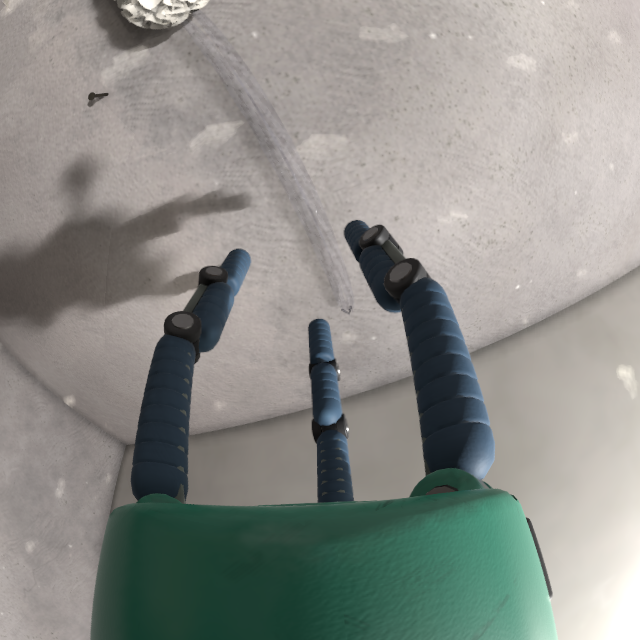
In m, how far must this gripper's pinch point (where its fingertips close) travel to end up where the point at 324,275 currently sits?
0.176

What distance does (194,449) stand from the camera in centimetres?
56.4

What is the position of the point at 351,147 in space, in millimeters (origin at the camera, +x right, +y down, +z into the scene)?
(32, -175, 238)

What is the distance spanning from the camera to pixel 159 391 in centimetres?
6.9

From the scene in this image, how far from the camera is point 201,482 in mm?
489

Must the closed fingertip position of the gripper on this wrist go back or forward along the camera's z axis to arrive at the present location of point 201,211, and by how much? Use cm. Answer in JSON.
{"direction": "forward", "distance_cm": 10.3}

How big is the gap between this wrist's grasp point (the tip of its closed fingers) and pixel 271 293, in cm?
19.2

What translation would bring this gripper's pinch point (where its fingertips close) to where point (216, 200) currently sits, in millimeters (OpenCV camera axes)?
(-103, -107, 98)

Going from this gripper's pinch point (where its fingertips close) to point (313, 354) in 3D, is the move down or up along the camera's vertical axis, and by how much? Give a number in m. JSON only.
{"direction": "down", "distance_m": 0.043}

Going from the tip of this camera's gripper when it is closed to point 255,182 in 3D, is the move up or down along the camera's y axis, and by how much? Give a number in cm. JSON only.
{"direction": "up", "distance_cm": 12.1}

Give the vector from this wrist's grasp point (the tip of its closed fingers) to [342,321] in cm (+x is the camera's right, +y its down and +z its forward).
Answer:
(4.1, 2.4, 22.3)

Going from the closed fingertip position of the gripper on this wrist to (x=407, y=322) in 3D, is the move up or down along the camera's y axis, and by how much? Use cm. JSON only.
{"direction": "down", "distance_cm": 2.3}

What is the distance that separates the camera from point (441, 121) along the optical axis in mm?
217

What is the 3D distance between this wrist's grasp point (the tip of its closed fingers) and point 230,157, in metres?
0.179

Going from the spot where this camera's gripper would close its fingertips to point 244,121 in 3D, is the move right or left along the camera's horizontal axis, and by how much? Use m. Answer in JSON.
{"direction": "left", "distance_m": 0.065}

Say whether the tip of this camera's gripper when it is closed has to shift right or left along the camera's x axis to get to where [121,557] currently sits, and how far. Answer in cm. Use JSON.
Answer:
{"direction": "left", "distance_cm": 1.7}

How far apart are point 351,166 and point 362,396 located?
1.304 ft

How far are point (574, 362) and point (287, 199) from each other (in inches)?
21.16

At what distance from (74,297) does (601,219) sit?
35.92 inches

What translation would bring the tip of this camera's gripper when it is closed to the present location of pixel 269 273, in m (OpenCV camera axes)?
(-0.053, -0.035, 0.164)
